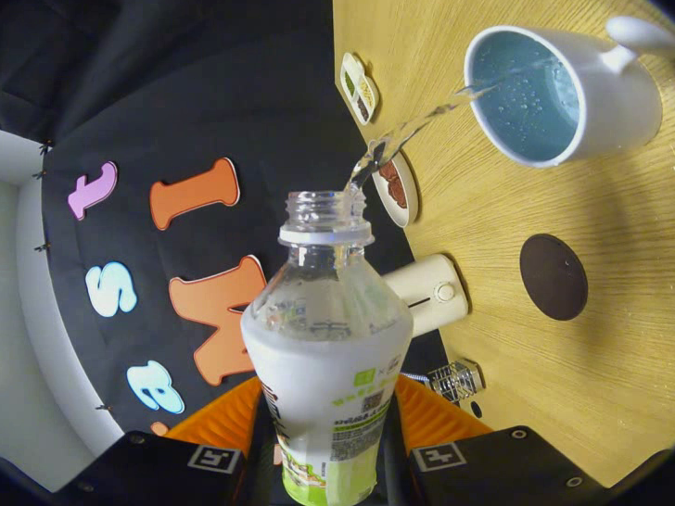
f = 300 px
the surface at 452,155 observed depth (cm) ... 36
the bottle at pixel 326,345 distance from viewpoint (cm) ... 8
distance between the white cup at pixel 562,99 and the round brown coaster at pixel 553,276 (cm) ... 20
foreground pick, the white cup at pixel 562,99 vs the surface at 589,263 ... white cup at pixel 562,99
the surface at 490,185 distance from lens (cm) ... 31
dist the surface at 244,276 to the surface at 463,45 (cm) ... 72
